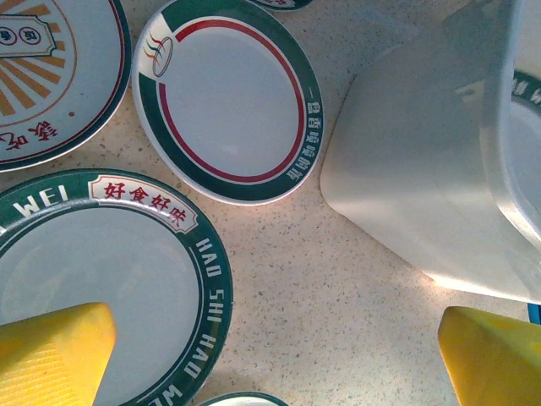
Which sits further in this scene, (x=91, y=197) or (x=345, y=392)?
(x=345, y=392)

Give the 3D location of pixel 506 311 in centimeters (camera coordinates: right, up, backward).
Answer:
(40.5, -18.7, -55.7)

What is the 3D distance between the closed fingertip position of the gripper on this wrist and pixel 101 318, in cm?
4.7

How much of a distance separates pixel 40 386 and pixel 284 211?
25.6cm

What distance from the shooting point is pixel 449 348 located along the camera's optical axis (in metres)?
0.089

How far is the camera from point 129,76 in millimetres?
227

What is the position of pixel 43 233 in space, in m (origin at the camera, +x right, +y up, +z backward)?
(-0.141, -0.019, -0.202)

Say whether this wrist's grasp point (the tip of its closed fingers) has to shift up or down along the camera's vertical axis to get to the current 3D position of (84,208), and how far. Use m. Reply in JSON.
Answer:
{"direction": "up", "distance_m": 0.030}

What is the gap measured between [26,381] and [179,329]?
0.624 ft

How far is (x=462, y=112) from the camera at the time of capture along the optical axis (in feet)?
0.736

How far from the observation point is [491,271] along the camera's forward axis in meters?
0.300

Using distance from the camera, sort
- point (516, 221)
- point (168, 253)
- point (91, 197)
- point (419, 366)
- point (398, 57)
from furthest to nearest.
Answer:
point (419, 366) > point (398, 57) > point (168, 253) > point (91, 197) > point (516, 221)

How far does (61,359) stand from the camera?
0.239ft

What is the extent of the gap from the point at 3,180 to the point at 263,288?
204 millimetres

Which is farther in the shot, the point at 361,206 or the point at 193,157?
the point at 361,206

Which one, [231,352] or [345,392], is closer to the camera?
[231,352]

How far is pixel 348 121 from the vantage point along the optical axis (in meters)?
0.347

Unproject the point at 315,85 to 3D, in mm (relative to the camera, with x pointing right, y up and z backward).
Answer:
(45, 116, -327)

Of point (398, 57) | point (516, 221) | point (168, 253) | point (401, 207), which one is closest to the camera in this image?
point (516, 221)

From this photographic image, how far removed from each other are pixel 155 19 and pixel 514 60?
24.7 cm

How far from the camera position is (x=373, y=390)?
360 millimetres

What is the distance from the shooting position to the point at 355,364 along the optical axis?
0.348 meters

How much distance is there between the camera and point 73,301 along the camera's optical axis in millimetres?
210

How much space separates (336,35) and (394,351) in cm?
37.4

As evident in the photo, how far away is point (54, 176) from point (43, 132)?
3.0 cm

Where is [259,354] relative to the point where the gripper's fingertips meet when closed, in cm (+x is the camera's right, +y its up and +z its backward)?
(-1.1, -9.8, -19.3)

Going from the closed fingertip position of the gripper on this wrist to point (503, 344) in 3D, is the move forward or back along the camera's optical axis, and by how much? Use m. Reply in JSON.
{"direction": "back", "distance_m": 0.025}
